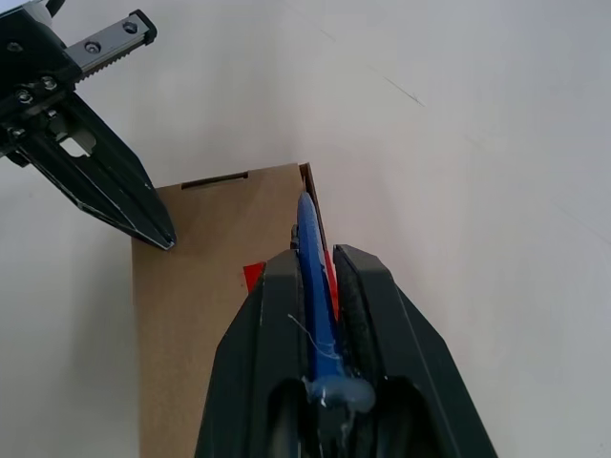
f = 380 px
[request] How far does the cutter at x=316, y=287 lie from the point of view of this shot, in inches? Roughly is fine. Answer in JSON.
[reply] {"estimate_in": 3}
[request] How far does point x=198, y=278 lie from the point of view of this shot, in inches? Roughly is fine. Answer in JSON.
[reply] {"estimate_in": 7}
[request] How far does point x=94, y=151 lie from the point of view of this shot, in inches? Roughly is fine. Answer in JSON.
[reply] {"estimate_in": 6}
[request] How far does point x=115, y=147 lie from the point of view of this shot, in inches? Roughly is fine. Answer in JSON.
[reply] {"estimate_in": 6}
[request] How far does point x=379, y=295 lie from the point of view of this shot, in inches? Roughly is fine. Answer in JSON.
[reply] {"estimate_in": 3}
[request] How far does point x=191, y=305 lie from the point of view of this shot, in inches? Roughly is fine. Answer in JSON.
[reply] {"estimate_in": 7}
